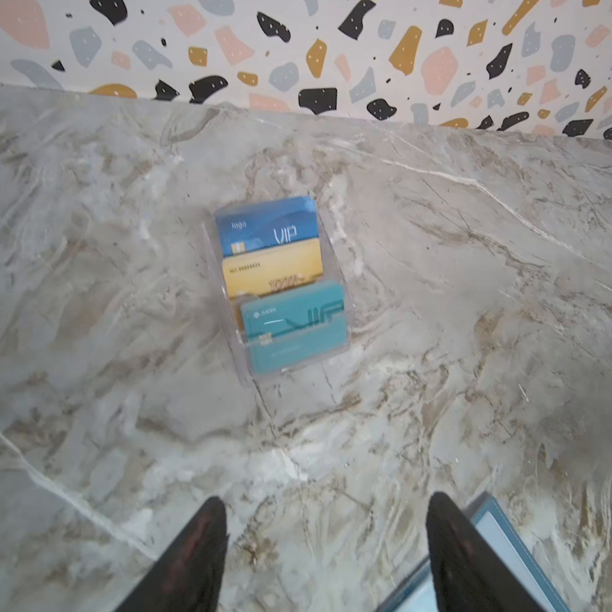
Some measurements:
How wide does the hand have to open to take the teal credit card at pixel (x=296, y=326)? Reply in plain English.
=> 0.061 m wide.
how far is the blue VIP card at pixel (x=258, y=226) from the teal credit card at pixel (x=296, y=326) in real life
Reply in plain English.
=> I get 0.084 m.
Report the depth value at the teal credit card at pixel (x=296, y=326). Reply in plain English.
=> Approximately 0.291 m.
